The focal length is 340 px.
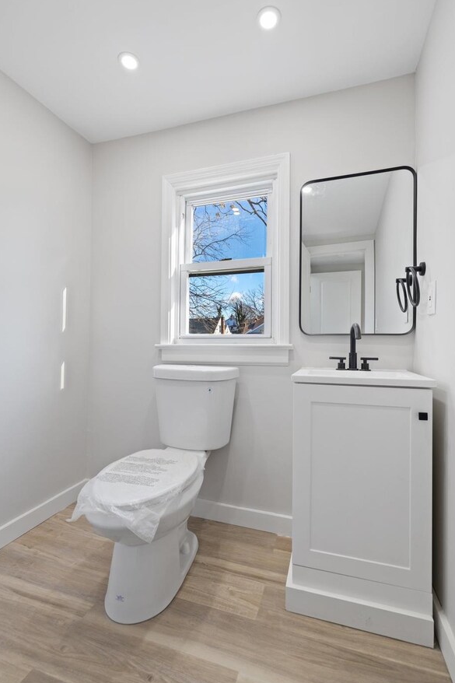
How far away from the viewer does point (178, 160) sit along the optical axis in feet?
6.65

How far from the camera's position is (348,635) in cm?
115

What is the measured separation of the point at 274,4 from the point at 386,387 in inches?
60.8

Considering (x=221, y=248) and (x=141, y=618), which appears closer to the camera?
(x=141, y=618)

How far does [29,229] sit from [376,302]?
5.99ft

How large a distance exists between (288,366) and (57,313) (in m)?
1.37

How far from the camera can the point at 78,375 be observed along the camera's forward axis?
2137 mm

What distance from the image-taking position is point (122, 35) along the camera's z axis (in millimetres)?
1498

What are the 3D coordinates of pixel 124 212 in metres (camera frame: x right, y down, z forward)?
(-0.65, -0.81, 2.15)

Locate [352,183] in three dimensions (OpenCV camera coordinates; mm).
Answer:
(631, -790, 1700)

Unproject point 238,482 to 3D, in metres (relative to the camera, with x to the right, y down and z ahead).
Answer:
(0.06, 0.79, 1.85)

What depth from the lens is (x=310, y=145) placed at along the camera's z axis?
1.77m

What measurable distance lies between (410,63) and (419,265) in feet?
3.17

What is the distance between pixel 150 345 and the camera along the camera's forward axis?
2.06 m

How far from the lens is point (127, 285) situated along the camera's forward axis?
2.14 metres

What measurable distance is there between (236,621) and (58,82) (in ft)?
8.43

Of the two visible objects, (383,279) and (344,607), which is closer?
(344,607)

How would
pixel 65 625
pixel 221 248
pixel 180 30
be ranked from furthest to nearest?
pixel 221 248, pixel 180 30, pixel 65 625

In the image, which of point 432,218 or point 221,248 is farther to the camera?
point 221,248

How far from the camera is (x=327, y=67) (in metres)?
1.61

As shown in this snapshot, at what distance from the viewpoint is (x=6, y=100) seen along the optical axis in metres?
1.71

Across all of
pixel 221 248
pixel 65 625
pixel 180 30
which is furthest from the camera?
pixel 221 248

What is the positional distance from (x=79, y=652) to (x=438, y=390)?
1.53m
